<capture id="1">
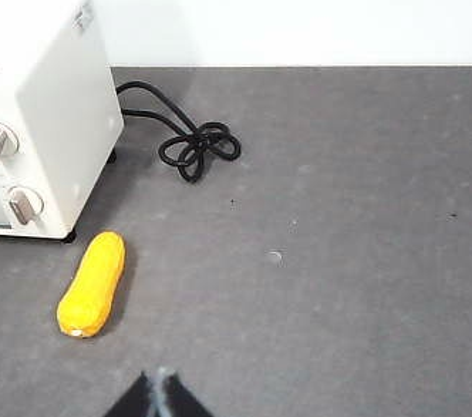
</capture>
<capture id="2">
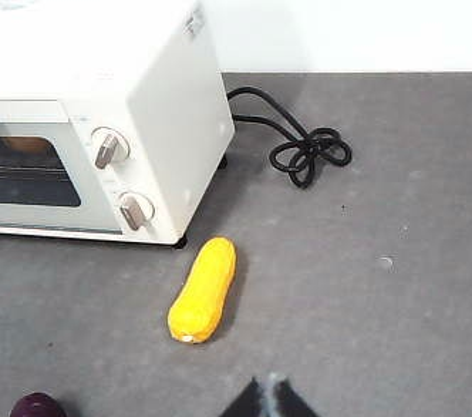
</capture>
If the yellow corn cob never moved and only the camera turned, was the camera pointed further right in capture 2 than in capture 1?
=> no
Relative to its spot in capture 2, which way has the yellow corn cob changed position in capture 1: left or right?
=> left
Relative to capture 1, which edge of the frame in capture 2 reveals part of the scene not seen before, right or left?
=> left
